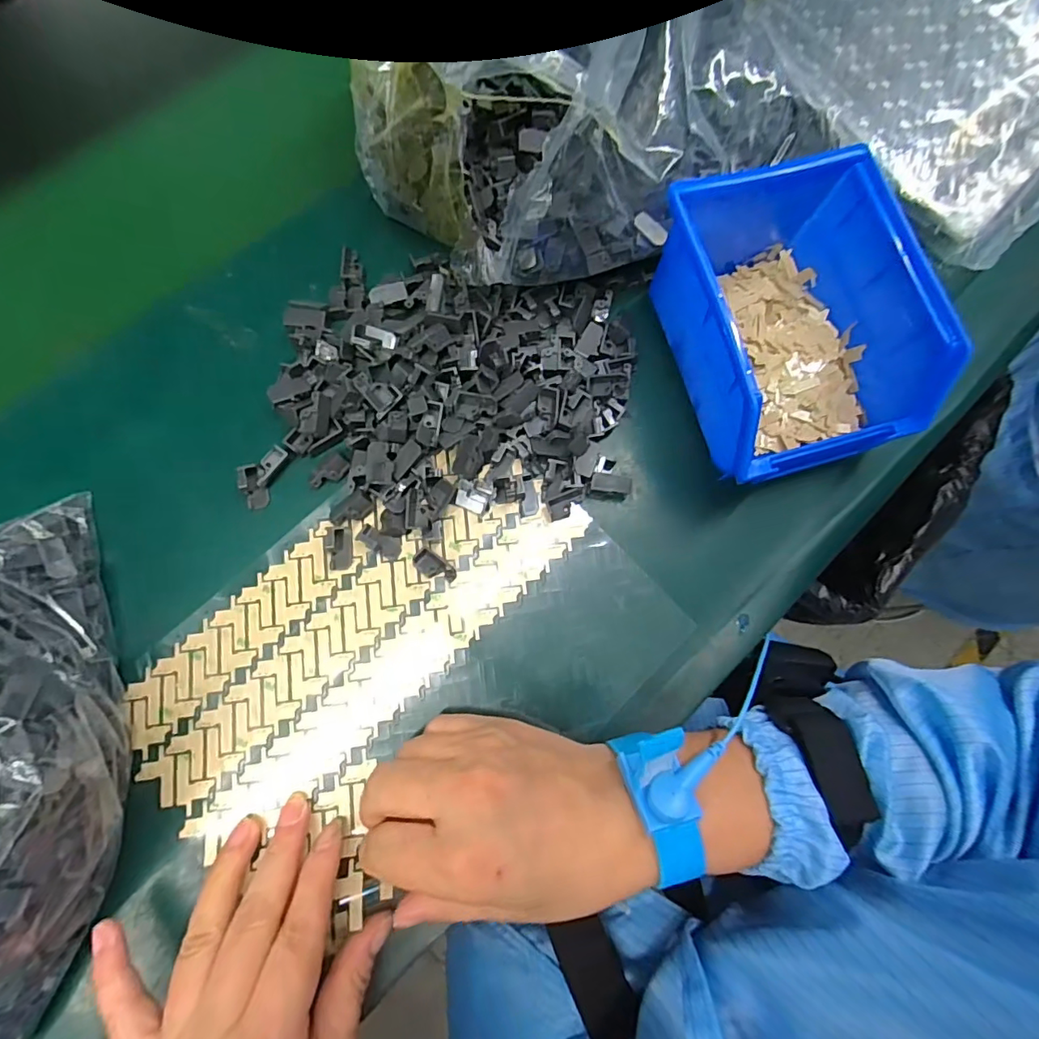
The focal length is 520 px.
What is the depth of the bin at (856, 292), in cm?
26.6
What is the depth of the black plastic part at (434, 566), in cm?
26.5
